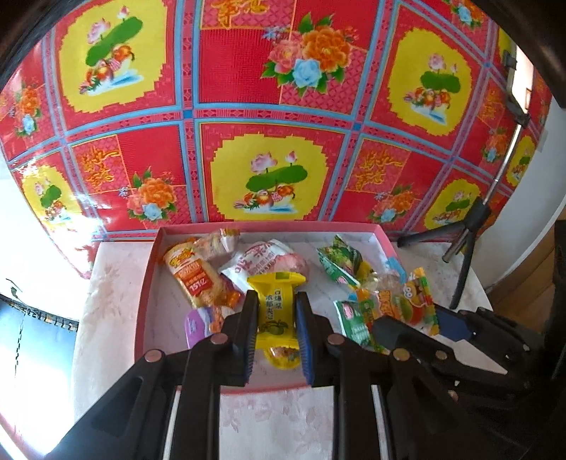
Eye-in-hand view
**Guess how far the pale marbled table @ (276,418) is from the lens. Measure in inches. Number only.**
5.5

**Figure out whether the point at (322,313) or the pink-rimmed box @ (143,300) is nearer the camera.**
pink-rimmed box @ (143,300)

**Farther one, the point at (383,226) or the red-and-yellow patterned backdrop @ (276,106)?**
point at (383,226)

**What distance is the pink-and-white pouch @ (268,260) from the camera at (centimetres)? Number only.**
21.6

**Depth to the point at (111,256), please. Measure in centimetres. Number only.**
22.1

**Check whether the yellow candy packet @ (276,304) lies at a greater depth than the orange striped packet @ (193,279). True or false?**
False.

